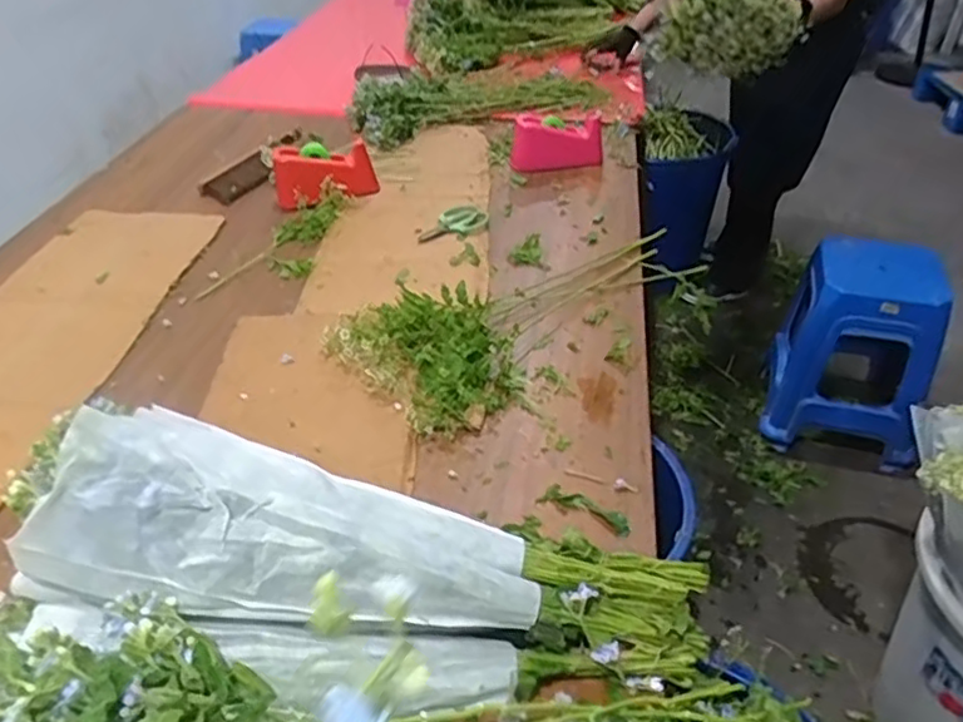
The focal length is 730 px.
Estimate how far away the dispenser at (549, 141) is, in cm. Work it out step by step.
Endpoints: (511, 143), (602, 143)
True size ≈ 19.9 cm
Apparent size = 602 - 511 = 91 px
Depth = focal length × true size / apparent size = 730 × 19.9 / 91 = 159.6 cm
